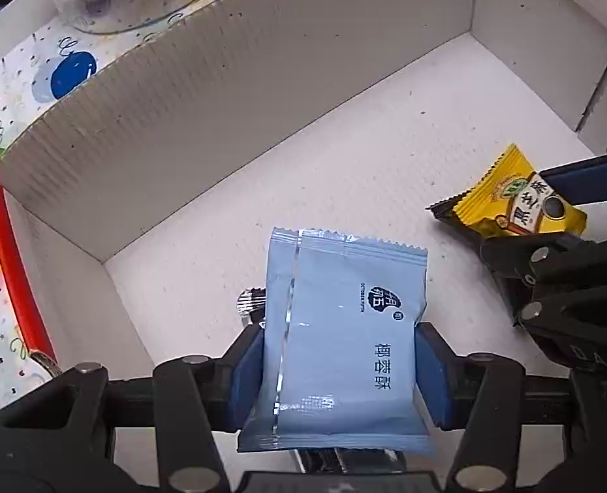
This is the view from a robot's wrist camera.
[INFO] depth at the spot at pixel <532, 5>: 22 centimetres
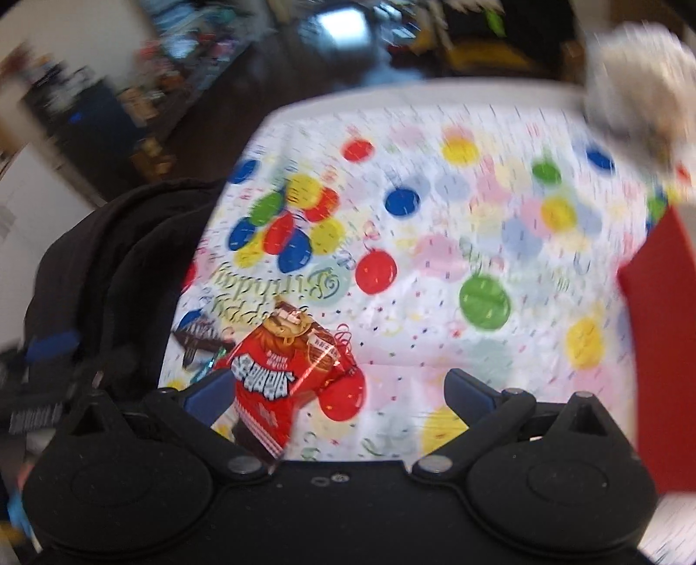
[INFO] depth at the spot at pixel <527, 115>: 35 centimetres
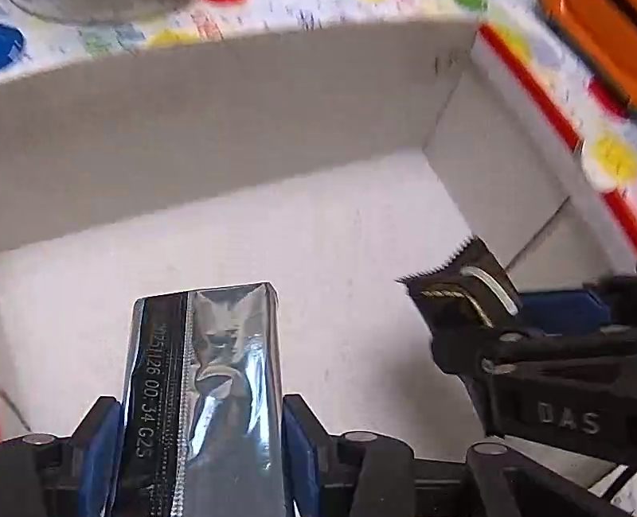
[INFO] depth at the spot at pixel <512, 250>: 33 centimetres
